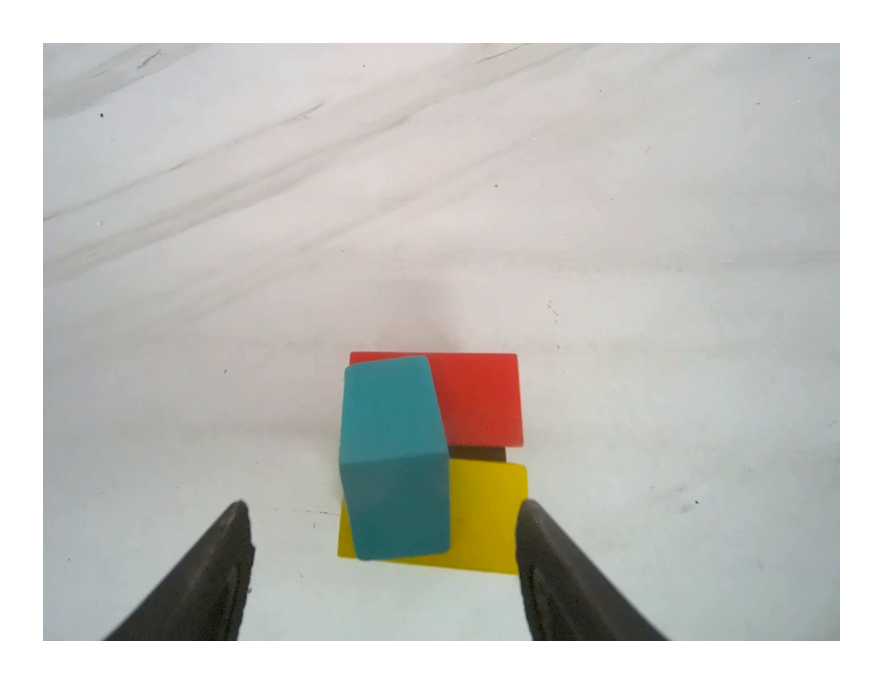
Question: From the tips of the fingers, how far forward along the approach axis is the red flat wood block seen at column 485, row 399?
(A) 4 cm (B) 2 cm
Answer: A

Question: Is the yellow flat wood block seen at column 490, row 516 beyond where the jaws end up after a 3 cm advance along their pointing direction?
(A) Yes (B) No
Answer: B

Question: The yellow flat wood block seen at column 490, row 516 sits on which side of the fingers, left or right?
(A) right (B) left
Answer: A

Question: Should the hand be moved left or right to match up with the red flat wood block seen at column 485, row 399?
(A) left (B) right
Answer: B

